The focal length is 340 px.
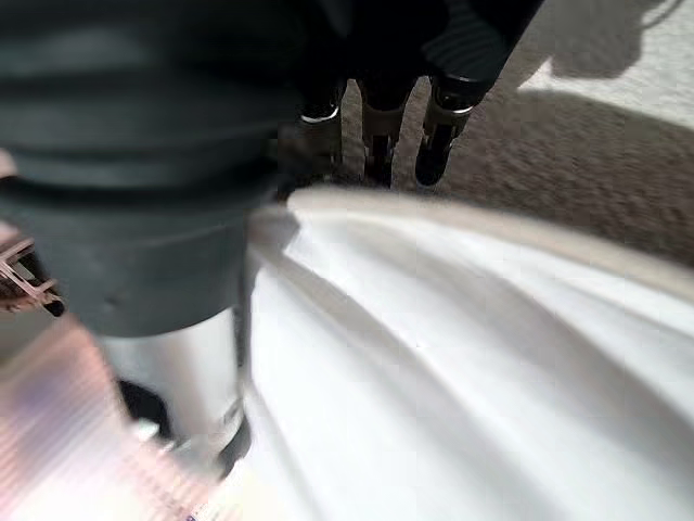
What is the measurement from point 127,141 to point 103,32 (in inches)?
1.05

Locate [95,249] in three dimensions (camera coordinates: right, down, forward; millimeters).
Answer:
(-81, -9, 120)

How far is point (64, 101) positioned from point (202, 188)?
41 millimetres

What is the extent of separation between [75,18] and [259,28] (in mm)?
47

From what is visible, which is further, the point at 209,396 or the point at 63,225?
the point at 209,396

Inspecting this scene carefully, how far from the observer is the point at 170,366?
0.16m

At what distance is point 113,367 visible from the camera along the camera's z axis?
16.0 centimetres

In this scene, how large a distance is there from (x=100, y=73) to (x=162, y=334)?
0.321 feet

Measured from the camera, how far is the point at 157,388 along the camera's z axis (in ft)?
0.53

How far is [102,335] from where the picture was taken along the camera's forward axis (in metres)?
0.15

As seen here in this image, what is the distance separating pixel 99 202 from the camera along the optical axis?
111 millimetres

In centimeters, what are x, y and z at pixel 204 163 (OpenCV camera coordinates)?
(-4.2, -3.8, 11.6)

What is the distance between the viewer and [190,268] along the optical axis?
137 millimetres

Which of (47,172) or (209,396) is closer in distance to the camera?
(47,172)

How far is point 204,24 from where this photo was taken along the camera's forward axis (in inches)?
3.78

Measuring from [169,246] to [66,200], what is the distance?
3.3cm

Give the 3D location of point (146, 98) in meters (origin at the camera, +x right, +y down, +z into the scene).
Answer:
(-0.051, -0.050, 0.096)

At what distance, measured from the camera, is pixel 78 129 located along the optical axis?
98 millimetres

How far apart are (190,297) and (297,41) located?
103 millimetres

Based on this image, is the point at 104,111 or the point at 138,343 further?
the point at 138,343

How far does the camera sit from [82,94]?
0.09 meters
